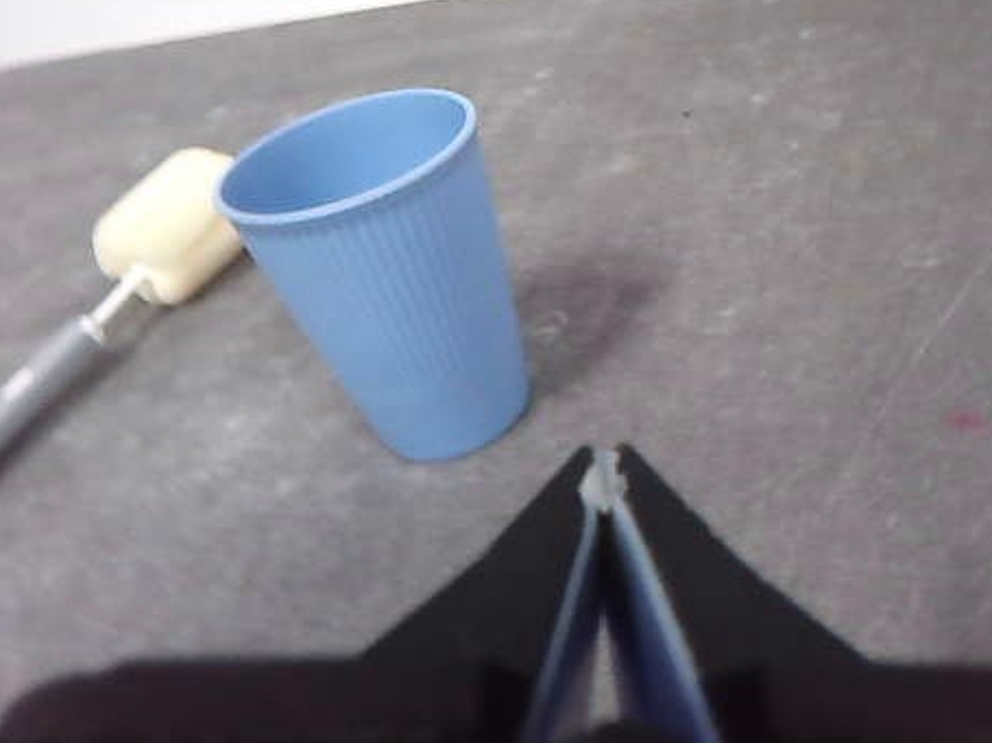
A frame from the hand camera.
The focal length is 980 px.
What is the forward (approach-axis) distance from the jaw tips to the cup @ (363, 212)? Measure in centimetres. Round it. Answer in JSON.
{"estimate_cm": 14}
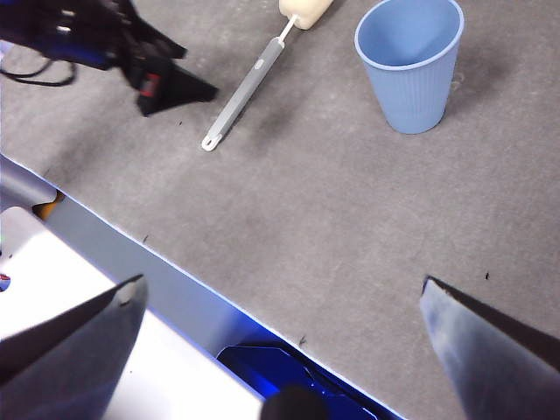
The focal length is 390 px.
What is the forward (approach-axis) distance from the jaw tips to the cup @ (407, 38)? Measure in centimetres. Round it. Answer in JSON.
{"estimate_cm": 26}
